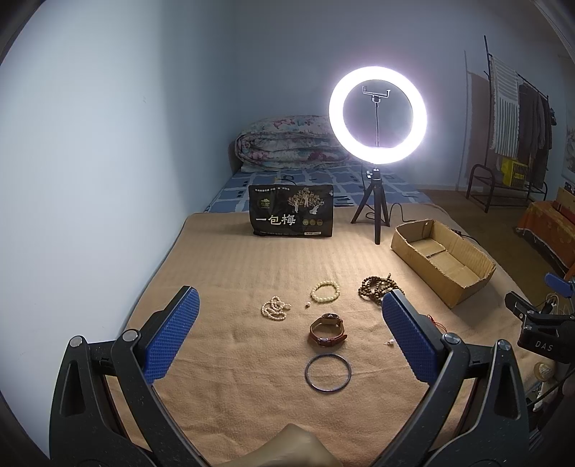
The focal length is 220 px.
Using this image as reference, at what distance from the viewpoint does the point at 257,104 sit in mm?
1525

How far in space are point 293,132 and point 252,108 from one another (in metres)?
0.59

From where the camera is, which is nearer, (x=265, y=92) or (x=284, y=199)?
(x=284, y=199)

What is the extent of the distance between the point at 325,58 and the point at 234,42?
704 millimetres

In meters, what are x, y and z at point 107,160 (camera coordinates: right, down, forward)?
(-0.380, -0.140, 0.335)

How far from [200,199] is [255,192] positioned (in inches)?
14.09

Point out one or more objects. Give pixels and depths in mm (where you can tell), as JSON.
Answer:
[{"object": "thin dark metal bangle", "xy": [327, 374]}, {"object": "cream-coloured round bead bracelet", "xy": [325, 291]}, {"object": "tiny loose bead", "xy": [307, 306], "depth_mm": 409}, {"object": "brown leather strap", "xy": [328, 334], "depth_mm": 348}]

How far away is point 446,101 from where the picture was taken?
4.706ft

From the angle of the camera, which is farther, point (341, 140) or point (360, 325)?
point (341, 140)

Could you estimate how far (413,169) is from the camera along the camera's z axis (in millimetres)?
1810

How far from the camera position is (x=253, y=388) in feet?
0.87

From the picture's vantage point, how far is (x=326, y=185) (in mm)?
579

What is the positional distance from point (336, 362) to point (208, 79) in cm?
117.3

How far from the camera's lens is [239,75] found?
1.38 metres

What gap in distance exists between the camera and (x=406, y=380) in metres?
0.25

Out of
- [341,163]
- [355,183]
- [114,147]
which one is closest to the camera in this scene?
[114,147]

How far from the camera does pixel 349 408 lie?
226 mm

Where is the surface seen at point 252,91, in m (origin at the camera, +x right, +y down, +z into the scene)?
(-0.278, -1.047, 1.467)
